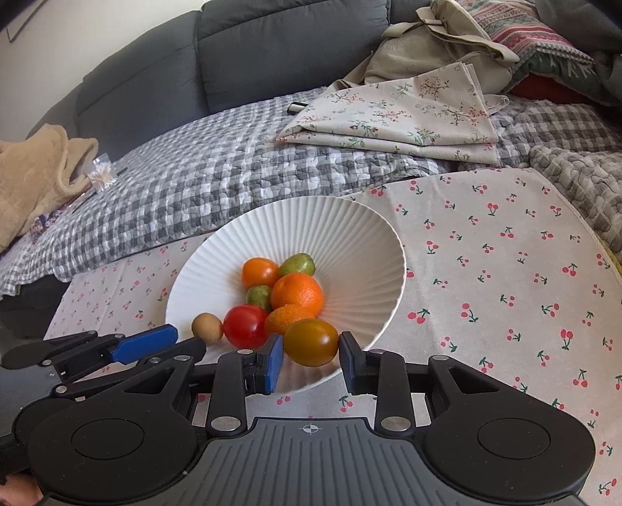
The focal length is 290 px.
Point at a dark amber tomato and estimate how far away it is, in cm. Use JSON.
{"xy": [311, 341], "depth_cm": 13.5}
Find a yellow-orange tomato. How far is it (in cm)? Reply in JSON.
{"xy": [257, 271], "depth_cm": 26.4}
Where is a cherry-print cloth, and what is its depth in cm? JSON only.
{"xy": [512, 289], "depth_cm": 20.7}
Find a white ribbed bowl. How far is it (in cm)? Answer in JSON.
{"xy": [355, 248], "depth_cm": 26.0}
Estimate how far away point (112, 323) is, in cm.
32.0
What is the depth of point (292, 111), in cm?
52.8
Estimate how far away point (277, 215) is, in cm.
31.3
